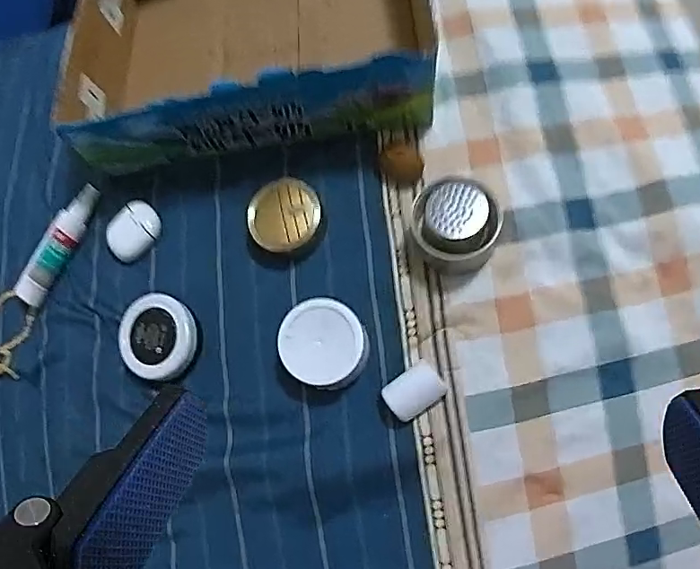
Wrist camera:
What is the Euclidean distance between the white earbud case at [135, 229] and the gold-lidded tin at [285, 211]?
around 0.148 m

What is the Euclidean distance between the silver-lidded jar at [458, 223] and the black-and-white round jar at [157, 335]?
around 0.263 m

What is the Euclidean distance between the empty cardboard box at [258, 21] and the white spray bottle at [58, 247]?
around 0.309 m

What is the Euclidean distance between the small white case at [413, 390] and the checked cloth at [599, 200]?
around 0.227 m

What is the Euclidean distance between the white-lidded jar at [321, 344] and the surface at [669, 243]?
around 0.302 m

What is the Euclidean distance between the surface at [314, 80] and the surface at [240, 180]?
around 0.136 m

